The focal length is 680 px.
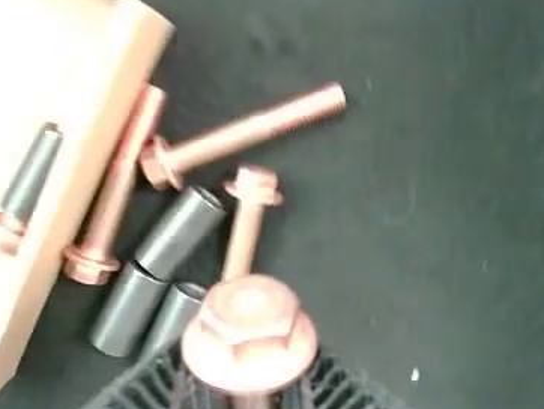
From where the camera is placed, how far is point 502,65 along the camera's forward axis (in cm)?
25.4

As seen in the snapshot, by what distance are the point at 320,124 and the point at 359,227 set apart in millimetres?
44

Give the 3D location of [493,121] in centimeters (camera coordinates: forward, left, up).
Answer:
(25.5, -8.4, 3.2)

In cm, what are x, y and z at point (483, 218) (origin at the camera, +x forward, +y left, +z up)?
(25.5, -8.1, -0.5)

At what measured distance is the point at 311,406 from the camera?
10.5 centimetres

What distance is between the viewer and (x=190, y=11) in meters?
0.28

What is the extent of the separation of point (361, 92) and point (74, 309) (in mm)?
150

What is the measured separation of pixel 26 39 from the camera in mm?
286

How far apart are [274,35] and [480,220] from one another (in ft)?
0.36

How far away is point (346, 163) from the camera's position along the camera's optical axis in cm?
26.8

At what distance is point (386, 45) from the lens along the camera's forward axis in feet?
0.87

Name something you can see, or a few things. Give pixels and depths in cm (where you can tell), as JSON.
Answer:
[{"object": "copper bolt", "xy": [251, 339]}, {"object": "cardboard box", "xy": [33, 257]}, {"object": "black table", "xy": [516, 124], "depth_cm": 25.3}]

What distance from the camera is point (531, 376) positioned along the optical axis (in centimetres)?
25.0

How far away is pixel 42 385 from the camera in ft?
0.97

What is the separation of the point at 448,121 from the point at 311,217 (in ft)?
0.21
